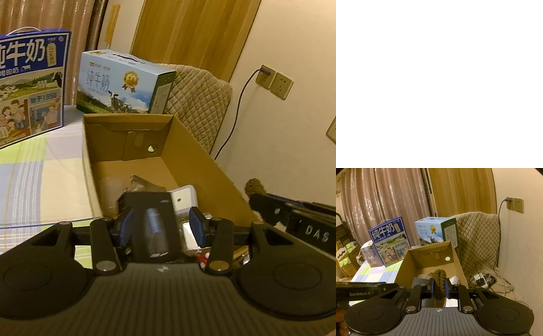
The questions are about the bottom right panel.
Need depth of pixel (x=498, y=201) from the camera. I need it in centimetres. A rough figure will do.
around 57 centimetres
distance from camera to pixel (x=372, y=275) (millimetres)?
around 547 millimetres
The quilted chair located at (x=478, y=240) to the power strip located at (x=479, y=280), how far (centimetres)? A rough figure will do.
around 30 centimetres
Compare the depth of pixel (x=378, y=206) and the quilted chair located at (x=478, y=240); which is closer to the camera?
the quilted chair located at (x=478, y=240)
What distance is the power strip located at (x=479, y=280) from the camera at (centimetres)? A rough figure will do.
around 64 centimetres
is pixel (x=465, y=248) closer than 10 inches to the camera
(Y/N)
N
